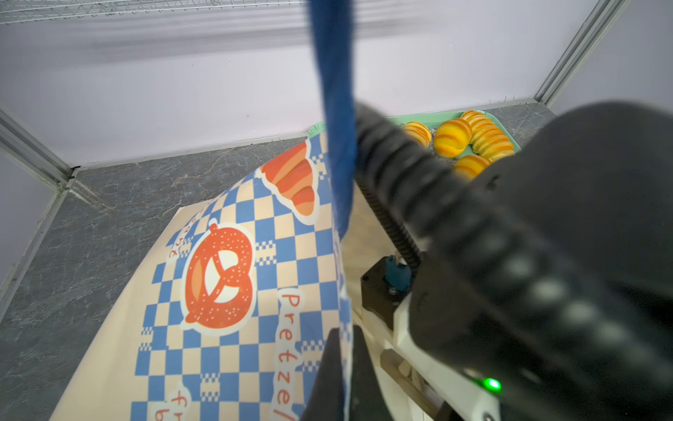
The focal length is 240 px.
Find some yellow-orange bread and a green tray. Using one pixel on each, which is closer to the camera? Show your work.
Yellow-orange bread: at (452, 135), depth ~ 47.3 cm
Green tray: at (433, 119), depth ~ 57.7 cm
Comparison: 47.3 < 57.7
Closer: yellow-orange bread
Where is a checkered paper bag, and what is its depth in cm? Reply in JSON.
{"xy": [249, 307], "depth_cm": 14.2}
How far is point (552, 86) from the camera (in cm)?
63.5
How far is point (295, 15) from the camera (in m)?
0.409
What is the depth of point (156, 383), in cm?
14.6
